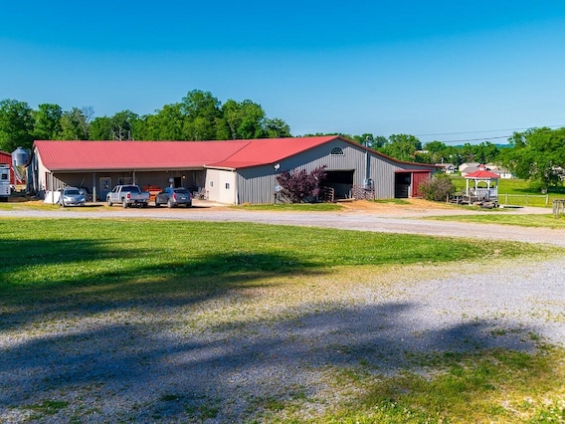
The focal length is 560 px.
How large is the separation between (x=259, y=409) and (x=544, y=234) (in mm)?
21169

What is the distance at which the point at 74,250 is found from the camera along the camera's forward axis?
16.5 meters

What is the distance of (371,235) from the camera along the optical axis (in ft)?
71.2

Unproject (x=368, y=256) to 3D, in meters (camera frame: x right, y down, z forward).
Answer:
(2.49, 1.28, 16.27)

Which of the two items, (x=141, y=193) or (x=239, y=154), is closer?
(x=141, y=193)

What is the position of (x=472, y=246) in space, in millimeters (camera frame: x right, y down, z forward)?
(6445, 1162, 19107)

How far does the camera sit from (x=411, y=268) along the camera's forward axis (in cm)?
1443

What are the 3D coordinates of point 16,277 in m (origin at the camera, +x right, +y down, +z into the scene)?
(-5.85, 1.43, 12.18)

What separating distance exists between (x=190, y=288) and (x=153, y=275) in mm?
1744

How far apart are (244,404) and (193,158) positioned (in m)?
42.4

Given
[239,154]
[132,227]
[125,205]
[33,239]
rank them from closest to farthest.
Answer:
[33,239] → [132,227] → [125,205] → [239,154]

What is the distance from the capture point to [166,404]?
5.88 meters

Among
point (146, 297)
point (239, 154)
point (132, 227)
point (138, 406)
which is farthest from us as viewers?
point (239, 154)

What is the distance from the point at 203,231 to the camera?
73.6ft

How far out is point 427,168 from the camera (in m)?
47.8

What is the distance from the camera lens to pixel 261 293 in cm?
1115

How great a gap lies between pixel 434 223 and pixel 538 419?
75.1 feet

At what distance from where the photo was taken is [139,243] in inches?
718

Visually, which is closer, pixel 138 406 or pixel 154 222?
pixel 138 406

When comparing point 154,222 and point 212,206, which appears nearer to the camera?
point 154,222

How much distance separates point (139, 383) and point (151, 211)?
28.4 m

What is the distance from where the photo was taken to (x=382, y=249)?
17.8 meters

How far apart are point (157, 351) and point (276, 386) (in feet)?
6.42
